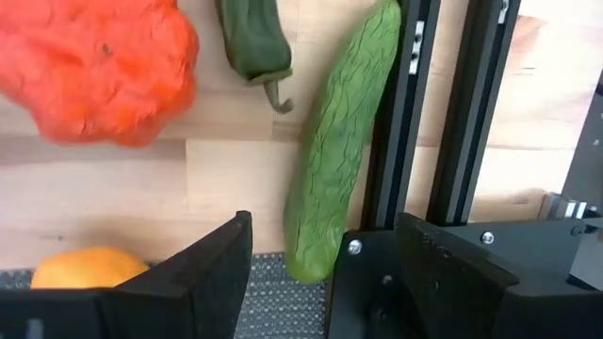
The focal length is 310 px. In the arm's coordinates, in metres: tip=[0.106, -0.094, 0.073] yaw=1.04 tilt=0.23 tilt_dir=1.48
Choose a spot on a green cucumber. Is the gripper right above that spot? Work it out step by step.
Green cucumber: pixel (338, 155)
Where the gripper would land: (285, 163)
Error right in the picture: about 0.025 m
Error up in the picture: about 0.011 m
Picture right, in the arm's axes = (cos(yaw), sin(yaw)) = (cos(1.04), sin(1.04)) = (0.506, 0.862)
Picture up, in the arm's axes = (-sin(yaw), cos(yaw)) = (-0.862, 0.506)
Move = error right * picture right + error up * picture up = 0.025 * (0.506, 0.862) + 0.011 * (-0.862, 0.506) = (0.003, 0.027) m
Target = tip + move = (0.106, -0.094) + (0.003, 0.027) = (0.109, -0.067) m
Distance to move = sqrt(0.003^2 + 0.027^2) = 0.027 m
Lined up (within 0.02 m)? 0.027 >= 0.02, so no
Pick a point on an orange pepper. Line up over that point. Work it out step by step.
Orange pepper: pixel (99, 68)
Where the gripper would land: (285, 163)
Error right in the picture: about -0.078 m
Error up in the picture: about 0.054 m
Picture right, in the arm's axes = (cos(yaw), sin(yaw)) = (cos(1.04), sin(1.04)) = (0.506, 0.862)
Picture up, in the arm's axes = (-sin(yaw), cos(yaw)) = (-0.862, 0.506)
Move = error right * picture right + error up * picture up = -0.078 * (0.506, 0.862) + 0.054 * (-0.862, 0.506) = (-0.086, -0.040) m
Target = tip + move = (0.106, -0.094) + (-0.086, -0.040) = (0.020, -0.134) m
Distance to move = sqrt((-0.086)^2 + (-0.040)^2) = 0.095 m
Lined up before moving (within 0.02 m)? 0.095 >= 0.02, so no
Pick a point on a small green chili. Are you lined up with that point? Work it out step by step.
Small green chili: pixel (252, 40)
Where the gripper would land: (285, 163)
Error right in the picture: about -0.022 m
Error up in the picture: about 0.068 m
Picture right, in the arm's axes = (cos(yaw), sin(yaw)) = (cos(1.04), sin(1.04)) = (0.506, 0.862)
Picture up, in the arm's axes = (-sin(yaw), cos(yaw)) = (-0.862, 0.506)
Move = error right * picture right + error up * picture up = -0.022 * (0.506, 0.862) + 0.068 * (-0.862, 0.506) = (-0.070, 0.015) m
Target = tip + move = (0.106, -0.094) + (-0.070, 0.015) = (0.036, -0.079) m
Distance to move = sqrt((-0.070)^2 + 0.015^2) = 0.072 m
Lined up (within 0.02 m)? 0.072 >= 0.02, so no
